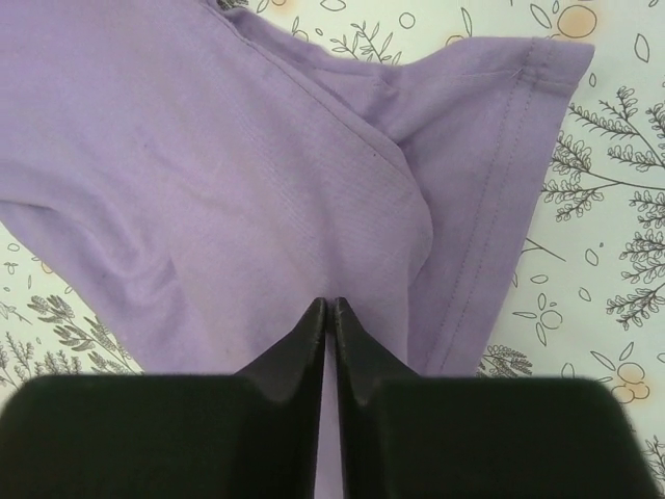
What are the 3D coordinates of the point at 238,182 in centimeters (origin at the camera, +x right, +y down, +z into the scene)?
(-3.8, -2.9, 16.3)

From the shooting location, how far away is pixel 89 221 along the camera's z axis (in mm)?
206

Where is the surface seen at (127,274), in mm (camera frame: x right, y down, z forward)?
(-105, 11, 207)

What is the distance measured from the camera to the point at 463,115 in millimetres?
157

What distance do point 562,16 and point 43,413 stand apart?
18.7 cm

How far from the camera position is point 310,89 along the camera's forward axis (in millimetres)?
155

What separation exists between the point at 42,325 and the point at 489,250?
0.822 ft

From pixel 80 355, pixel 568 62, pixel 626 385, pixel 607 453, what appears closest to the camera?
pixel 607 453

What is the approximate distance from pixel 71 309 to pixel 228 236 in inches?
4.99

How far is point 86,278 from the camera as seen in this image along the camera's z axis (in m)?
0.210

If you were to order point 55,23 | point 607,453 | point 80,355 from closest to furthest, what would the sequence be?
point 607,453 → point 55,23 → point 80,355

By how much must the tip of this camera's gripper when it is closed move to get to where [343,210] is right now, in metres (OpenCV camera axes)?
(0.005, -0.035, 0.005)

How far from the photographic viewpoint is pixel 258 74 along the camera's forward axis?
15.5 centimetres

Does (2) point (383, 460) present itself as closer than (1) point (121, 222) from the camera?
Yes

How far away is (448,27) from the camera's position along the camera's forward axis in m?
0.158

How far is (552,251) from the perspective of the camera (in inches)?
6.38

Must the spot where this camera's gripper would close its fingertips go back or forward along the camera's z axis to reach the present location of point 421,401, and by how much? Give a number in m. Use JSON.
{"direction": "back", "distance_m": 0.117}

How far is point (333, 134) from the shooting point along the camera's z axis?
153 millimetres

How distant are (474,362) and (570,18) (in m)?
0.137

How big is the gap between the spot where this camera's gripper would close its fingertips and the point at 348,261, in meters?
0.019

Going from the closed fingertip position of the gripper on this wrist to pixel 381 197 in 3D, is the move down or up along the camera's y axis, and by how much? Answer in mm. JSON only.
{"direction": "up", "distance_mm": 40}

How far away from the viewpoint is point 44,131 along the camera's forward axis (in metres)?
0.208

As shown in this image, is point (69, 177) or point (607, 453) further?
point (69, 177)

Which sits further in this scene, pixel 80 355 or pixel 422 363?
pixel 80 355

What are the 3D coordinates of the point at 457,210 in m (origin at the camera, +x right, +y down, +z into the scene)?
(0.050, -0.018, 0.165)

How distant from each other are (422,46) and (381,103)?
3.1cm

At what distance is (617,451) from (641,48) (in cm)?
16.9
